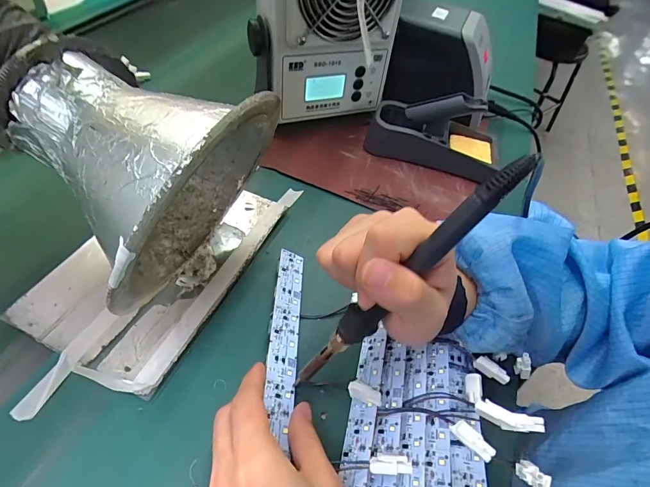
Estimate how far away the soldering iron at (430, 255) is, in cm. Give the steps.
Opposite edges: (524, 156), (294, 386)
Actual size across the view ≈ 19.0 cm
Size in pixels = √((524 - 294)² + (386 - 156)²) = 325 px
Focal length ≈ 370 px
Distance from the camera = focal length × actual size / size in pixels = 370 × 19.0 / 325 = 21.6 cm
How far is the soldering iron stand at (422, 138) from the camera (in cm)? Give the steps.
Opposite edges: (365, 135), (496, 170)
Actual size across the view ≈ 17.1 cm
Size in pixels = √((496 - 365)² + (170 - 135)²) = 136 px
Distance from the camera = focal length × actual size / size in pixels = 370 × 17.1 / 136 = 46.5 cm
